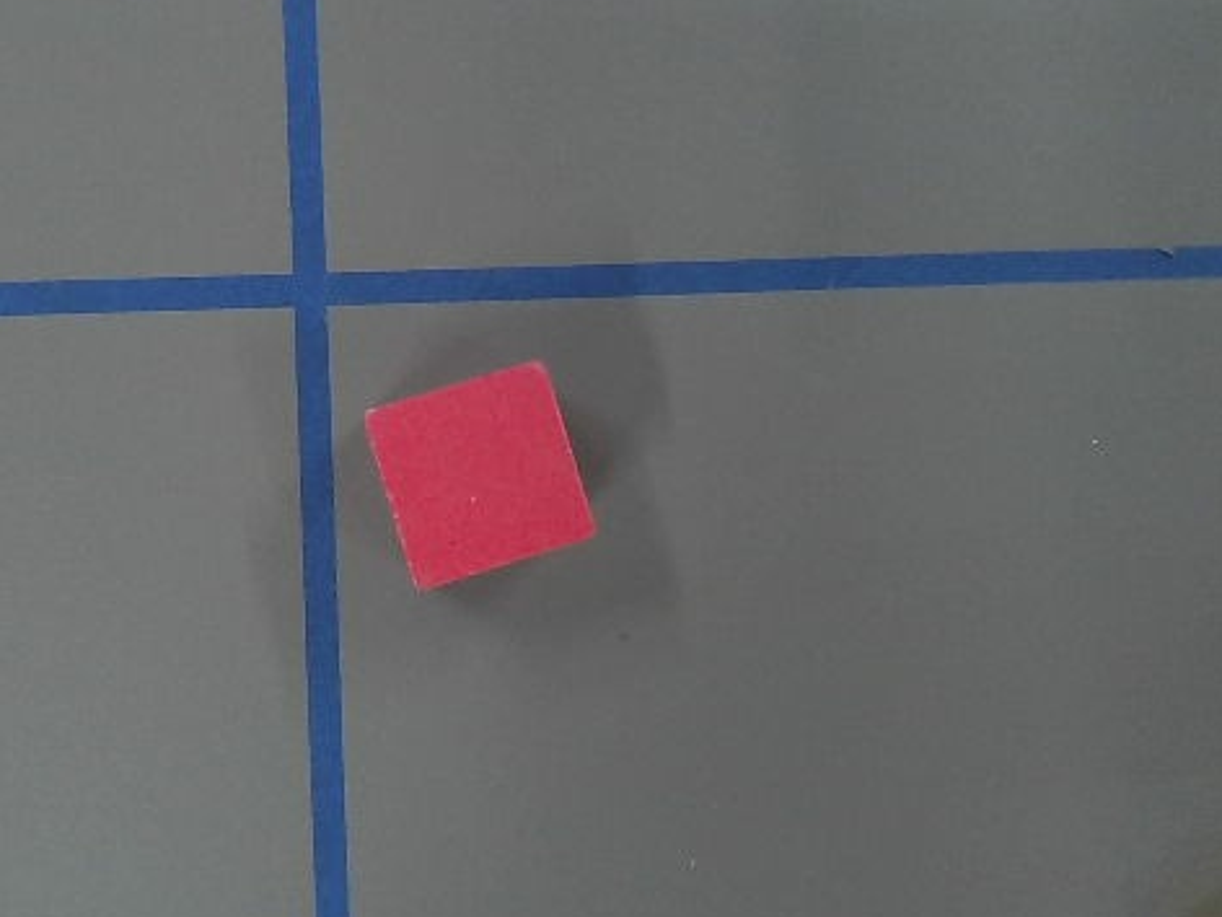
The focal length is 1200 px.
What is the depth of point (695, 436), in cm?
36.5
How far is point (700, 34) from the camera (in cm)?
36.3
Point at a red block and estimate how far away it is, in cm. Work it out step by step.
Location: (475, 454)
Opposite edges: (391, 501), (571, 446)
Apparent size = √((571 - 391)² + (501 - 446)²) = 188 px
Physical size ≈ 4.9 cm
Depth = focal length × physical size / apparent size = 1200 × 4.9 / 188 = 31.3 cm
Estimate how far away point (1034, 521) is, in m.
0.37
